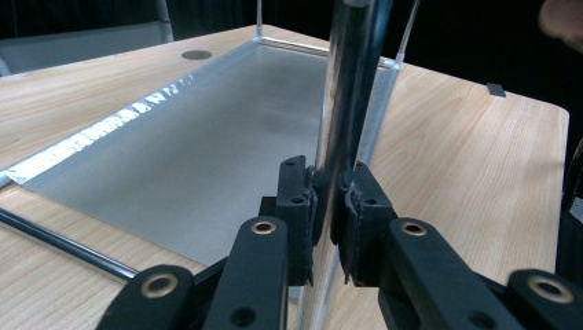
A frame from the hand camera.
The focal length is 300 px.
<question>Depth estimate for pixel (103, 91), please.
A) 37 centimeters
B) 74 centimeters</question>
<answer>A) 37 centimeters</answer>
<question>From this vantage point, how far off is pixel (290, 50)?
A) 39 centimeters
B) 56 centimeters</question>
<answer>B) 56 centimeters</answer>
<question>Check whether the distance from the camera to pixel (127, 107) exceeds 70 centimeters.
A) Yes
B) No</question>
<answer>B) No</answer>
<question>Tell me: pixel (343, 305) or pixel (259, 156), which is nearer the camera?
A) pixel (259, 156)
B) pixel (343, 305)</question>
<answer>B) pixel (343, 305)</answer>
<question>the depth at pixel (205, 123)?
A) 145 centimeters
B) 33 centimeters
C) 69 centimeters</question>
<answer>B) 33 centimeters</answer>
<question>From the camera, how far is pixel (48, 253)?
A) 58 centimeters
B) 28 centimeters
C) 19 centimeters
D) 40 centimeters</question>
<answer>C) 19 centimeters</answer>
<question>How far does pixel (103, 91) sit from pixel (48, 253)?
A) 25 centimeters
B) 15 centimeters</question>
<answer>A) 25 centimeters</answer>
